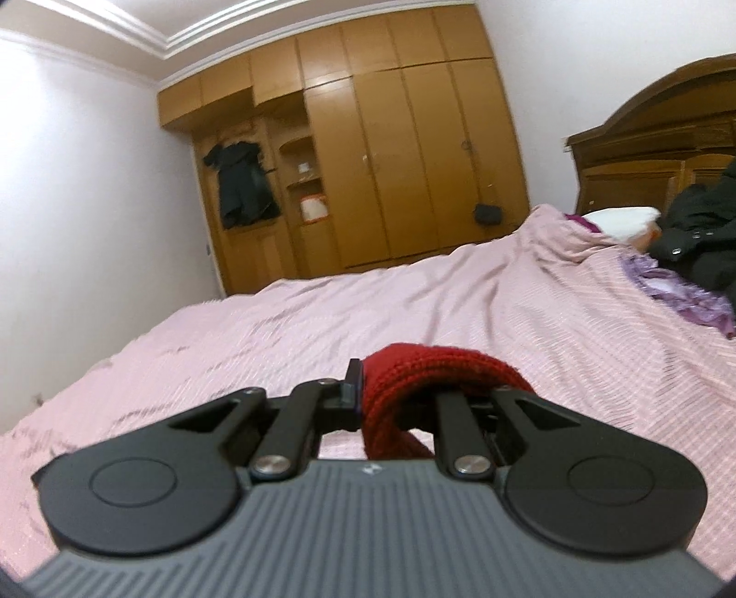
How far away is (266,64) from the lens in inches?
94.44

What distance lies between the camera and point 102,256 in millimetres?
1857

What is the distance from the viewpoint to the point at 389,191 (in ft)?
8.43

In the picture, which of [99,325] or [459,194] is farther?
[459,194]

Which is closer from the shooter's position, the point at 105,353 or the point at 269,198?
the point at 105,353

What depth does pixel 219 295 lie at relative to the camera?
3405mm

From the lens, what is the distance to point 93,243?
176.7cm

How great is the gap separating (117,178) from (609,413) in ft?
9.96

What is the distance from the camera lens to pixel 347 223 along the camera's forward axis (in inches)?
104.67

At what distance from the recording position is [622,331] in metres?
0.42

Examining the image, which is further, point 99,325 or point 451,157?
point 451,157

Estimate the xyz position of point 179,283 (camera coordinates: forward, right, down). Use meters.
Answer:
(2.749, -1.760, -0.033)

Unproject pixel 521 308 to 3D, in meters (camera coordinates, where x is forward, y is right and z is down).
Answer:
(0.658, 0.302, 0.044)

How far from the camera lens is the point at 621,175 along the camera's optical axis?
1.10 m

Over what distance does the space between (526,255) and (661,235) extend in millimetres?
534

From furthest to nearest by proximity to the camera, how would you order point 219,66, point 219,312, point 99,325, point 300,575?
point 219,66 > point 99,325 > point 219,312 > point 300,575

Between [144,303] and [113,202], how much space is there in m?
0.84

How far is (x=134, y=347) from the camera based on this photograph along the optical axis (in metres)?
0.97

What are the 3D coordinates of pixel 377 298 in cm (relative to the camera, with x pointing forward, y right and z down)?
(99.9, 1.1, 3.3)

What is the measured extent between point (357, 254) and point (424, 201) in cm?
67.1

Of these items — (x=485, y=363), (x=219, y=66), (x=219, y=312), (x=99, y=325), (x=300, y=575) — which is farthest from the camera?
(x=219, y=66)

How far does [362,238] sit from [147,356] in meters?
1.99

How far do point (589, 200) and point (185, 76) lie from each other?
341.2cm
